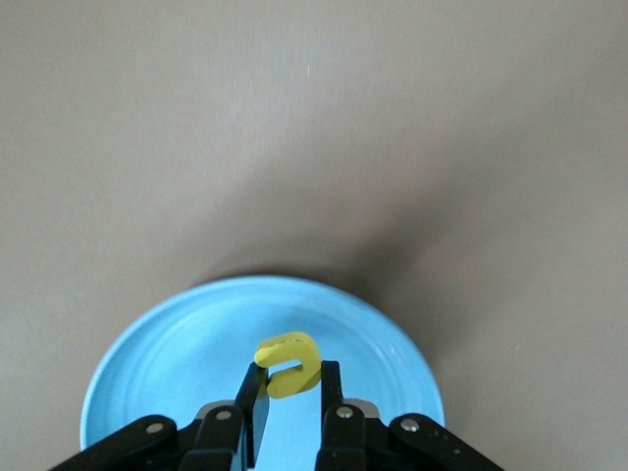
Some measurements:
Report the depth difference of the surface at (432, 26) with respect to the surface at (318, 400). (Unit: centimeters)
I'd say -3.5 centimetres.
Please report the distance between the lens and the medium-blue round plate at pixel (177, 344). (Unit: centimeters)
Around 21.4 centimetres.
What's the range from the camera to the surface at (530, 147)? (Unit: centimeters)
20.4 centimetres from the camera.
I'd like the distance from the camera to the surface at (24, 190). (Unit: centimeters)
Looks like 19.9 centimetres.
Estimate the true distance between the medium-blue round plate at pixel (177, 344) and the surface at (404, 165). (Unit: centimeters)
The distance is about 16.1 centimetres.
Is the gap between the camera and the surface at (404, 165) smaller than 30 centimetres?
Yes.
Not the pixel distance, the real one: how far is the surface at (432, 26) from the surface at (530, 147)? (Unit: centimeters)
Looks like 8.3 centimetres.
